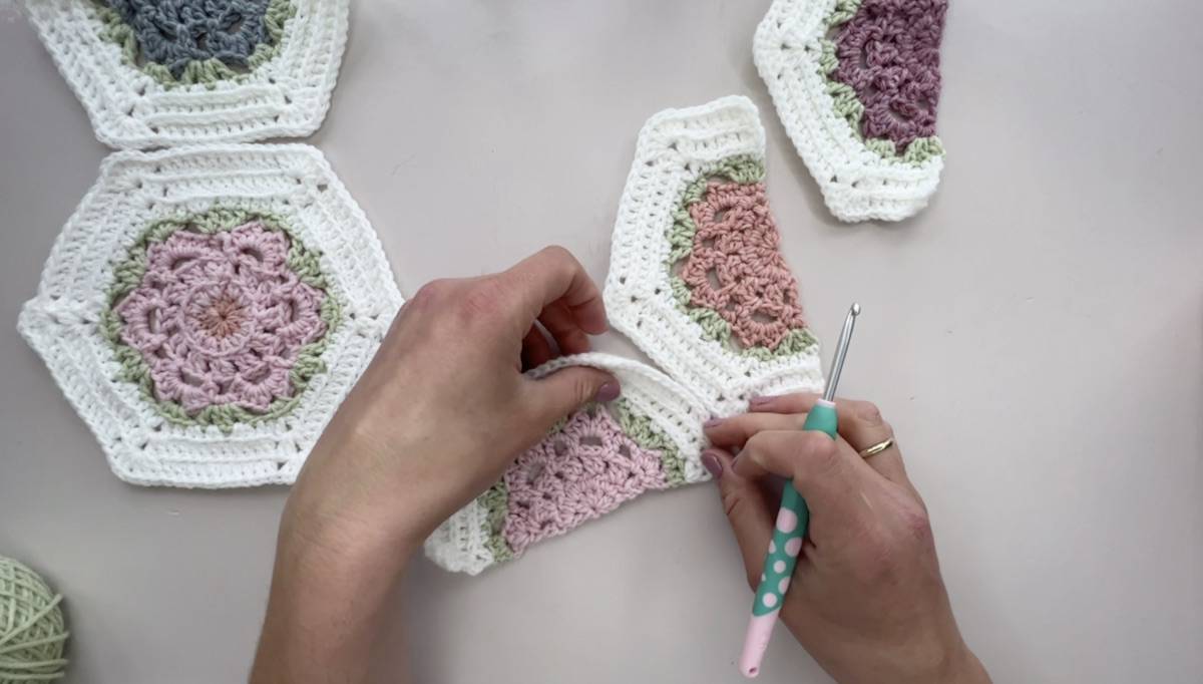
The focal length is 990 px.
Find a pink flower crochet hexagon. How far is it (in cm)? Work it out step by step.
Location: (213, 311)
Edges: (90, 426), (343, 188)
Size in pixels = sqrt((343 - 90)^2 + (426 - 188)^2) = 347 px
True size: about 13.5 cm
Depth = focal length * true size / size in pixels = 990 * 13.5 / 347 = 38.5 cm
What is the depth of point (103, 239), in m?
0.387
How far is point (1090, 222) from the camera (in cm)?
39.3
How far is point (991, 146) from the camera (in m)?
0.393
